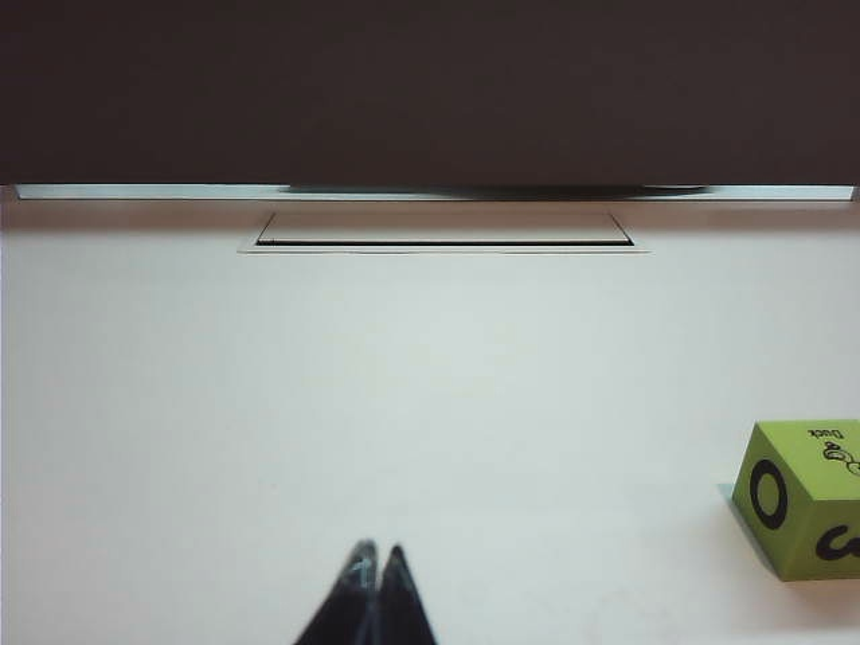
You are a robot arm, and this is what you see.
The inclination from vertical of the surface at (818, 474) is 89°.
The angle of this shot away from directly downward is 60°.
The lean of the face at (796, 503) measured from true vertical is 0°.
